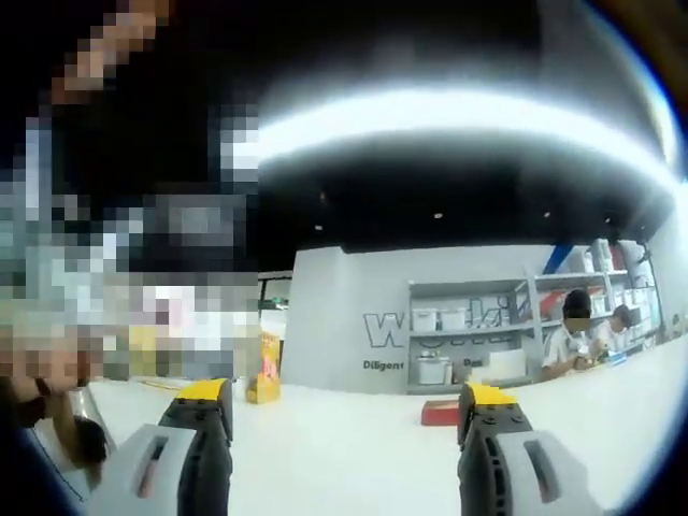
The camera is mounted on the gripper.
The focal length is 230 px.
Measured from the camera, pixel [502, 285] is 2.41 m away.
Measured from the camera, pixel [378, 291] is 3.04 m away.
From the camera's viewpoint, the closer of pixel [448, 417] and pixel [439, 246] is pixel [448, 417].
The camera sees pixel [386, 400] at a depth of 0.82 m.
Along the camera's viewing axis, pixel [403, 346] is 2.68 m out.
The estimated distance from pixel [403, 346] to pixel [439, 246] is 1.53 m.
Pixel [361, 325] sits 2.89 m from the camera.
